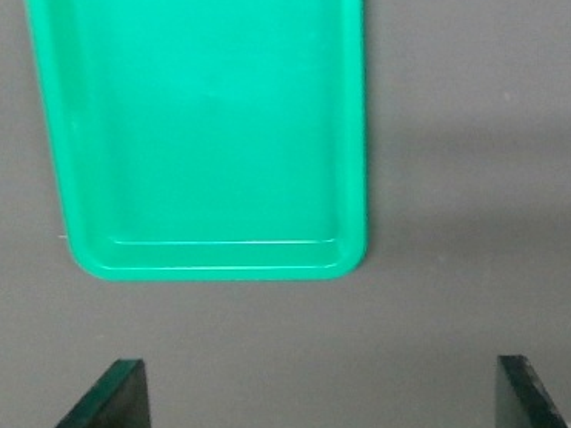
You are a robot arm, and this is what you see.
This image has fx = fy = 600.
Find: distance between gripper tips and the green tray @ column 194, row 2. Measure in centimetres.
40.7 cm from the fingertips.
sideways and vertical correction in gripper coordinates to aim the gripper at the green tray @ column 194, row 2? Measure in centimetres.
Go 12.9 cm left and 17.3 cm up.
